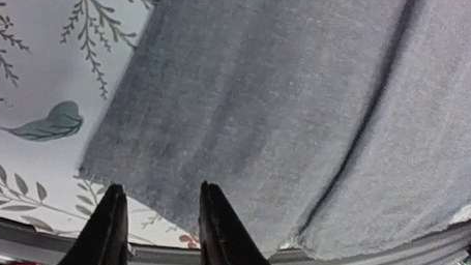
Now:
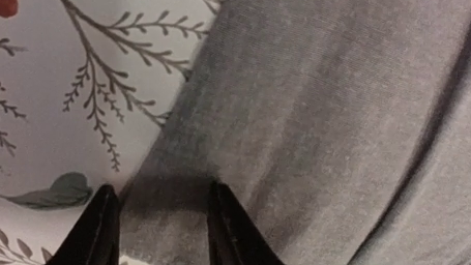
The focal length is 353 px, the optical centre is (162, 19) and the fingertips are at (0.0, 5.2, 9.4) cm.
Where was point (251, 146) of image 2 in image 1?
[208, 72]
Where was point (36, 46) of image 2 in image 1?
out of view
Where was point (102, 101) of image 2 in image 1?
[93, 33]
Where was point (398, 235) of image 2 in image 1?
[361, 180]
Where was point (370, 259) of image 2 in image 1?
[337, 202]
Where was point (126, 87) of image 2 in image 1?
[113, 21]
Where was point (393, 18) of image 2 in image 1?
out of view
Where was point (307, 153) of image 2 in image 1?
[256, 80]
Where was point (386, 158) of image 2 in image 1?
[330, 90]
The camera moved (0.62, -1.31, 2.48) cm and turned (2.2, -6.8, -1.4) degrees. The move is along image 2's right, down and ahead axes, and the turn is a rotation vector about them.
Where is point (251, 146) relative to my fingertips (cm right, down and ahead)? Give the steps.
In image 1: (208, 72)
Lens distortion: too large to triangulate
Estimated depth ≈ 9.4 cm
Right of the camera ≈ 2.5 cm
Down from the camera ≈ 3.6 cm
From the fingertips = (right, down, depth) - fingertips = (2.5, 3.6, 9.4) - (0.0, 5.2, 9.4) = (2.5, -1.6, 0.0) cm
Between the fingers? maybe
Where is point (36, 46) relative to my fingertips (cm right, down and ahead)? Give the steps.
In image 1: out of view, so can't triangulate
Estimated depth ≈ 7.8 cm
Right of the camera = (x - centre x) × depth / focal length = (36 - 162) × 7.8 / 353 = -2.8 cm
Down from the camera = (y - centre y) × depth / focal length = (46 - 19) × 7.8 / 353 = 0.6 cm
From the fingertips = (right, down, depth) - fingertips = (-2.8, 0.6, 7.8) - (0.0, 5.2, 9.4) = (-2.8, -4.6, -1.6) cm
Between the fingers? no
